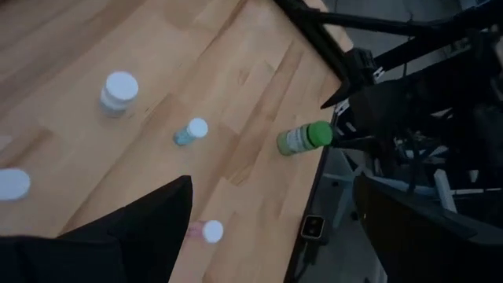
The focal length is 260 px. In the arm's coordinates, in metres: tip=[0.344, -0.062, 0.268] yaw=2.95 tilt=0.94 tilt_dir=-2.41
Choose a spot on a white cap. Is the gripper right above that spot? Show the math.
White cap: at (214, 228)
Going straight down, the gripper lands at: (121, 219)
Error right in the image ~ 0.094 m
Error up in the image ~ -0.009 m
Image right, in the arm's axes = (cos(yaw), sin(yaw)) = (cos(2.95), sin(2.95)) = (-0.982, 0.190)
Image up, in the arm's axes = (-sin(yaw), cos(yaw)) = (-0.190, -0.982)
Move = error right * image right + error up * image up = 0.094 * (-0.982, 0.190) + (-0.009) * (-0.190, -0.982) = (-0.091, 0.027) m
New position = tip + move = (0.344, -0.062) + (-0.091, 0.027) = (0.253, -0.035) m
Distance to move = sqrt((-0.091)**2 + 0.027**2) = 0.095 m
Lined up (within 0.02 m)? 0.095 >= 0.02, so no
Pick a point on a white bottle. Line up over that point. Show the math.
White bottle: at (119, 91)
Going straight down, the gripper lands at: (121, 219)
Error right in the image ~ -0.039 m
Error up in the image ~ 0.130 m
Image right, in the arm's axes = (cos(yaw), sin(yaw)) = (cos(2.95), sin(2.95)) = (-0.982, 0.190)
Image up, in the arm's axes = (-sin(yaw), cos(yaw)) = (-0.190, -0.982)
Move = error right * image right + error up * image up = -0.039 * (-0.982, 0.190) + 0.130 * (-0.190, -0.982) = (0.014, -0.135) m
New position = tip + move = (0.344, -0.062) + (0.014, -0.135) = (0.358, -0.197) m
Distance to move = sqrt(0.014**2 + (-0.135)**2) = 0.136 m
Already lined up (within 0.02 m)? 0.136 >= 0.02, so no
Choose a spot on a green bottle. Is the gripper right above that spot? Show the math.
Green bottle: at (301, 140)
Going straight down, the gripper lands at: (121, 219)
Error right in the image ~ 0.258 m
Error up in the image ~ 0.143 m
Image right, in the arm's axes = (cos(yaw), sin(yaw)) = (cos(2.95), sin(2.95)) = (-0.982, 0.190)
Image up, in the arm's axes = (-sin(yaw), cos(yaw)) = (-0.190, -0.982)
Move = error right * image right + error up * image up = 0.258 * (-0.982, 0.190) + 0.143 * (-0.190, -0.982) = (-0.281, -0.091) m
New position = tip + move = (0.344, -0.062) + (-0.281, -0.091) = (0.063, -0.153) m
Distance to move = sqrt((-0.281)**2 + (-0.091)**2) = 0.295 m
Lined up (within 0.02 m)? 0.295 >= 0.02, so no
